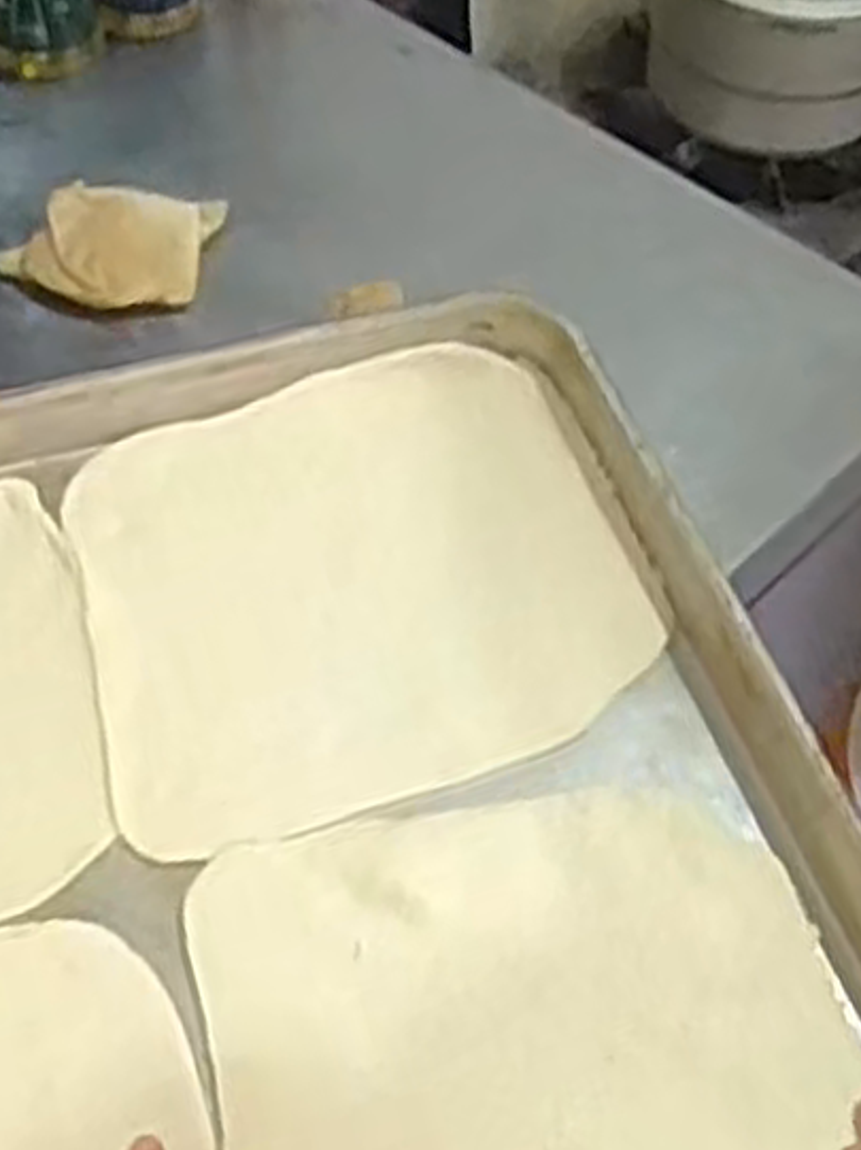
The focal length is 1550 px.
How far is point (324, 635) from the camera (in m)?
0.555
